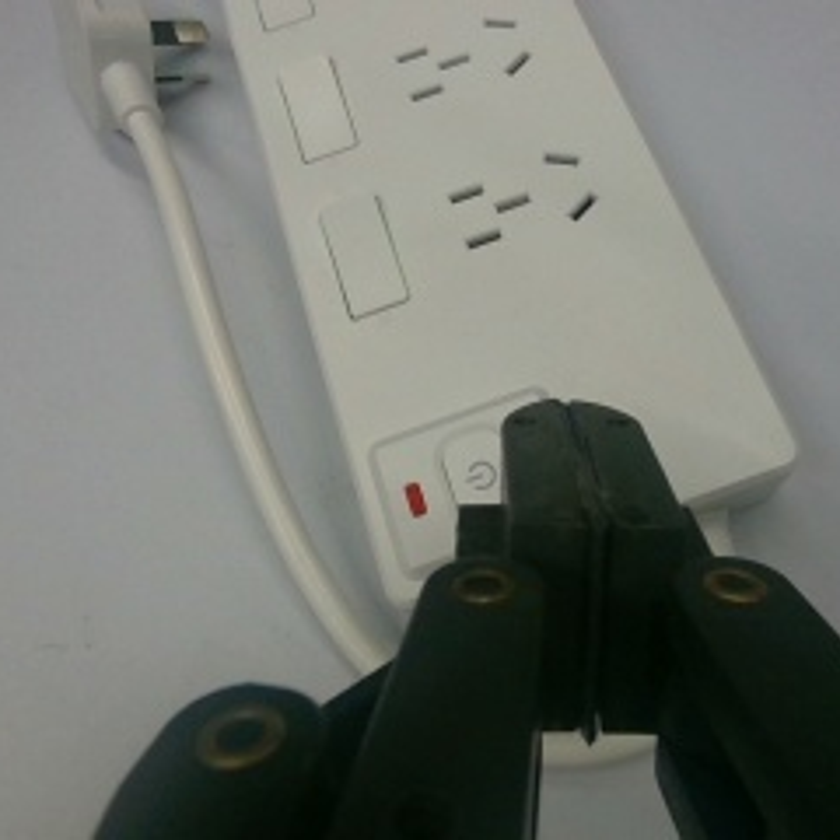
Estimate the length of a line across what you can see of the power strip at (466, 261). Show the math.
Physical size ≈ 8.3 cm
Edges: (304, 307), (672, 205)
Size in pixels = sqrt((672 - 304)^2 + (307 - 205)^2) = 382 px
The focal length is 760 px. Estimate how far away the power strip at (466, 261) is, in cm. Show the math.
Depth = focal length * physical size / size in pixels = 760 * 8.3 / 382 = 16.5 cm
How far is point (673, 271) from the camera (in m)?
0.159
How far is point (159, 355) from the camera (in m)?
0.196
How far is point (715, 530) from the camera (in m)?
0.153
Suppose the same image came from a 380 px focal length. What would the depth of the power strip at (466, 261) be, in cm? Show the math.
Depth = focal length * physical size / size in pixels = 380 * 8.3 / 382 = 8.3 cm
